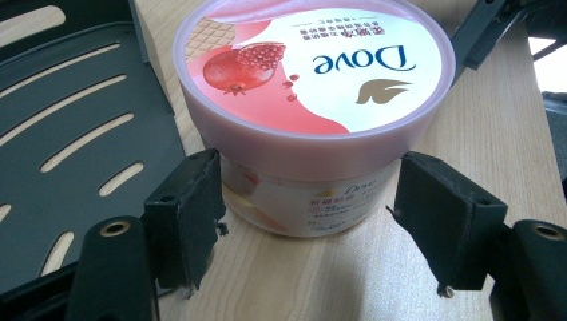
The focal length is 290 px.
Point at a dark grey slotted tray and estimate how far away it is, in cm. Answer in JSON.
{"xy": [58, 205], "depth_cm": 14.4}
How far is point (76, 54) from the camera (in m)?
0.213
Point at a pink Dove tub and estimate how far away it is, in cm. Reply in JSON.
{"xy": [316, 78], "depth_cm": 8.0}
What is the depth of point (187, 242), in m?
0.067
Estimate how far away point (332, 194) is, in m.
0.086
